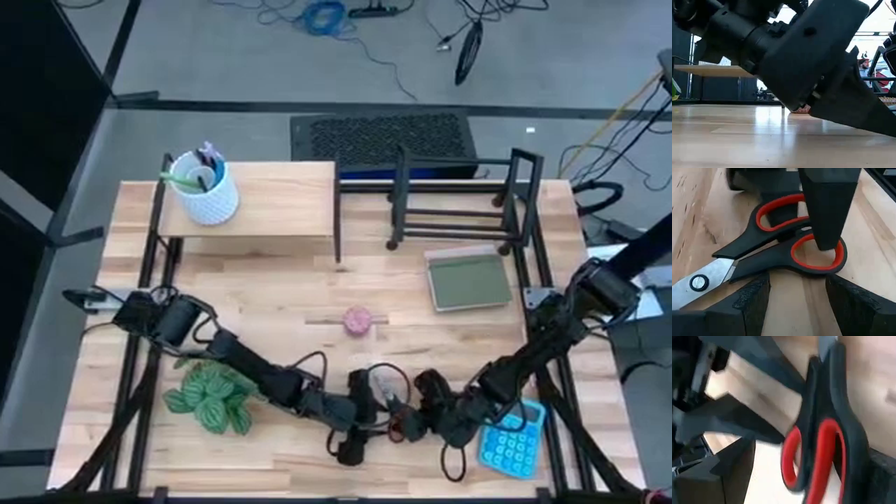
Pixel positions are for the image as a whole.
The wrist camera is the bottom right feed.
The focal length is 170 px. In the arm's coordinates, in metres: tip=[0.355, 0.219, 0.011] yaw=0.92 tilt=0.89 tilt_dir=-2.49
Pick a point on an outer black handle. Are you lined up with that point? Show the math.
Outer black handle: at (856, 439)
Spot straight below the gripper: (795, 437)
Offset right in the picture ≈ 0.044 m
Offset up in the picture ≈ 0.012 m
Picture right, in the arm's axes = (cos(yaw), sin(yaw)) = (cos(0.92), sin(0.92)) = (0.606, 0.796)
Picture up, in the arm's axes = (-sin(yaw), cos(yaw)) = (-0.796, 0.606)
Move = offset right × picture right + offset up × picture up = 0.044 × (0.606, 0.796) + 0.012 × (-0.796, 0.606) = (0.017, 0.042) m
Goal = tip + move = (0.355, 0.219) + (0.017, 0.042) = (0.372, 0.261) m
Length of the move = √(0.017² + 0.042²) = 0.045 m
Lined up (within 0.02 m)? 0.045 ≥ 0.02, so no
